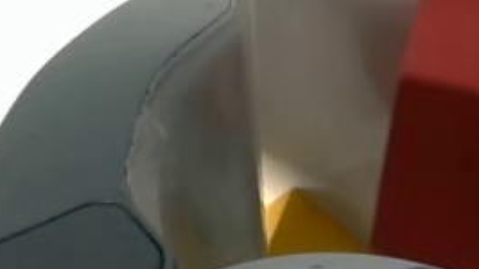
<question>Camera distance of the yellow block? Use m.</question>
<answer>The yellow block appears at a camera distance of 0.176 meters.</answer>
